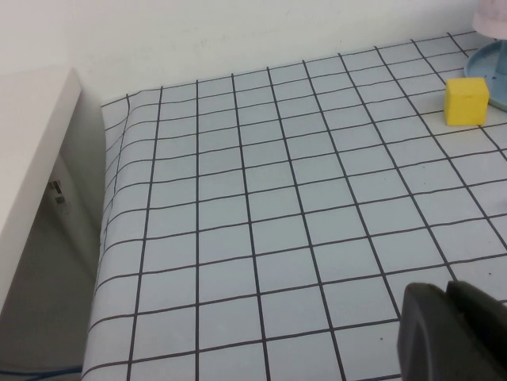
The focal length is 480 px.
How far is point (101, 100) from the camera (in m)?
0.715
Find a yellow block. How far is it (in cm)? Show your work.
Pixel: (467, 94)
Opposite edges: (466, 78), (466, 125)
Size in the image = 125 - 78 = 47 px
Real size ≈ 5.0 cm
Distance from the camera = focal length * real size / size in the image = 480 * 5.0 / 47 = 51.1 cm
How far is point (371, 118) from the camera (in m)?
0.568
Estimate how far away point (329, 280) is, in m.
0.396
